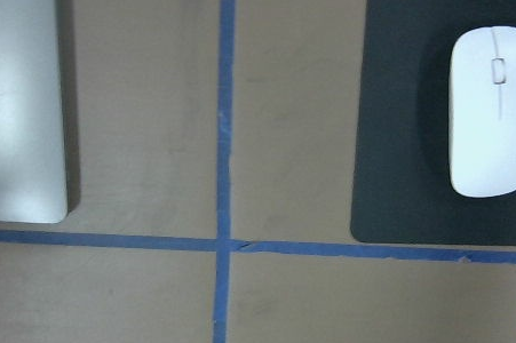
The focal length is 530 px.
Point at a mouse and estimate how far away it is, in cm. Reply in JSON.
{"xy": [495, 73], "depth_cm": 33.0}
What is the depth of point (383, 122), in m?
0.36
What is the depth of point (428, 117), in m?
0.36
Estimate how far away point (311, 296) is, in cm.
39.6
